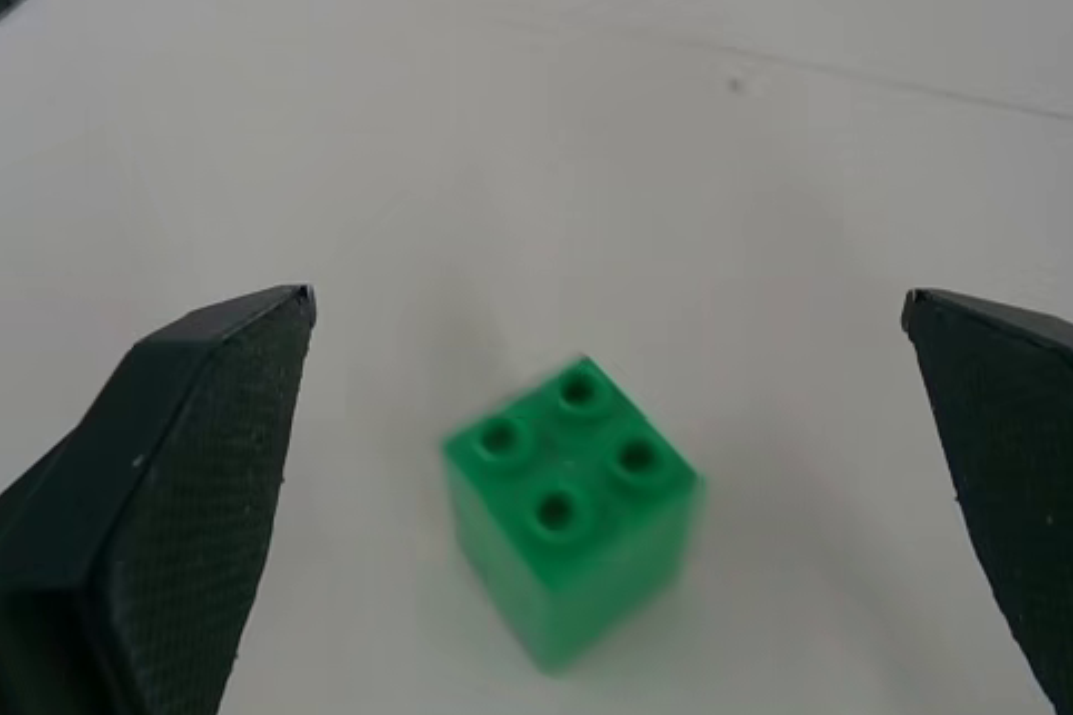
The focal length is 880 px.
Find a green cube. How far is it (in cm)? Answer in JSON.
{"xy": [571, 495], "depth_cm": 13.3}
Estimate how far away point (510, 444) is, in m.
0.140
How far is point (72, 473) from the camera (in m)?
0.062
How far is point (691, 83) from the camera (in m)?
0.260
